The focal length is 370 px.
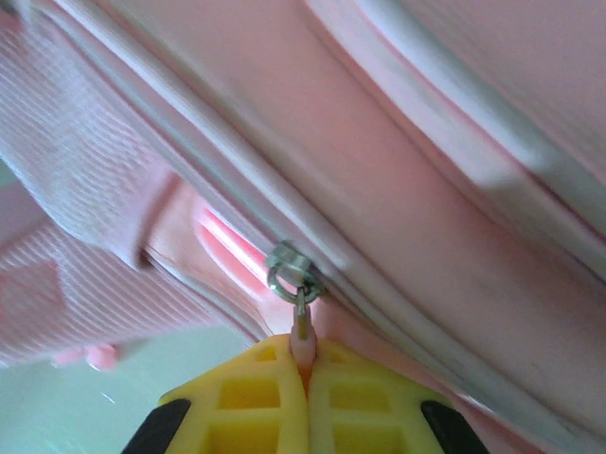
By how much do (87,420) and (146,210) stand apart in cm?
10.9

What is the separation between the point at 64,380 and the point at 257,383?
146 millimetres

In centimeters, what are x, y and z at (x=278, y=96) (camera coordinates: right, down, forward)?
(-0.6, -3.3, 9.5)

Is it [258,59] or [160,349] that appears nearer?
[258,59]

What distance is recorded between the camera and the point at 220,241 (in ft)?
0.414

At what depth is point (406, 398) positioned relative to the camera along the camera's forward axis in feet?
0.212

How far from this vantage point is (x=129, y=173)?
12.9 cm

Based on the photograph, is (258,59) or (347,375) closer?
(347,375)

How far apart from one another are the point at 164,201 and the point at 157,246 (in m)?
0.016

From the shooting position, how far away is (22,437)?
17.0cm

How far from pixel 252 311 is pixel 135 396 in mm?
83

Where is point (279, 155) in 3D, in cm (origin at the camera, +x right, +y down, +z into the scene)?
(-0.5, -1.8, 9.5)

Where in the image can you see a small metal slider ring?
(289, 268)

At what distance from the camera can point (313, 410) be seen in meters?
0.062

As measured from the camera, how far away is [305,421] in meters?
0.058

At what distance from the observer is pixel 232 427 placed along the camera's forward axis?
0.060 meters

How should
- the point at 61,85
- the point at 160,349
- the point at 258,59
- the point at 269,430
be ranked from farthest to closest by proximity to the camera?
the point at 160,349 → the point at 61,85 → the point at 258,59 → the point at 269,430

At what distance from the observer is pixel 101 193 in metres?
0.129
